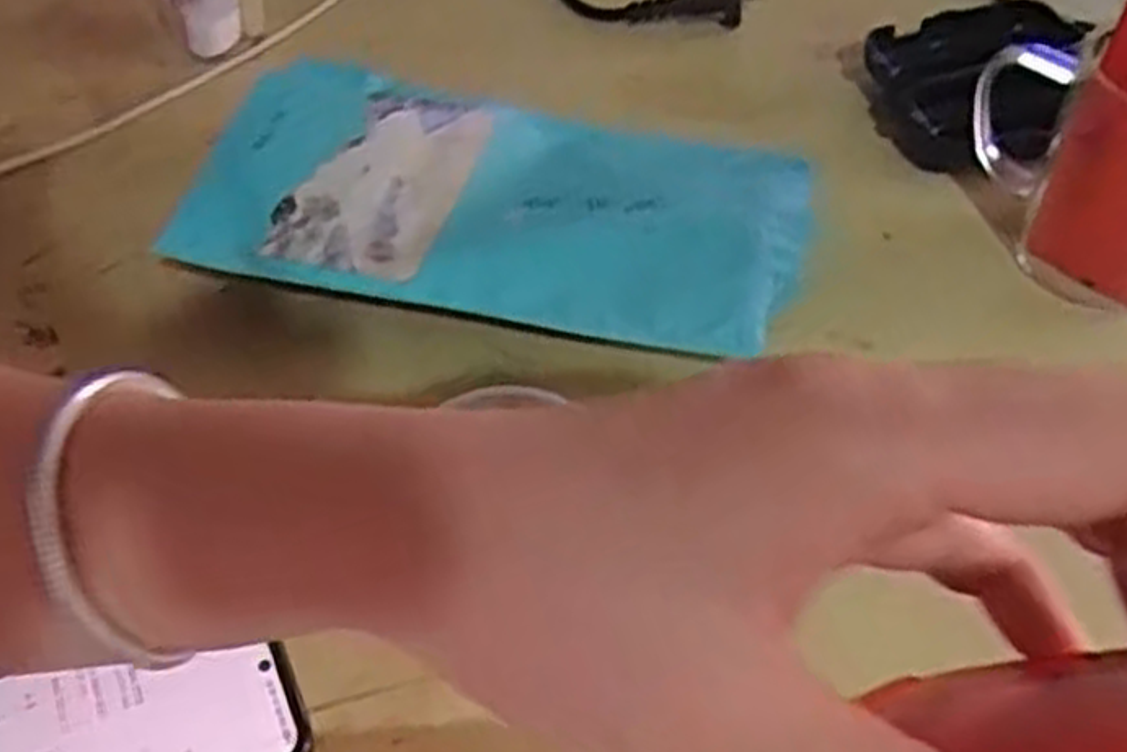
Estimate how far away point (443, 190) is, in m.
0.51
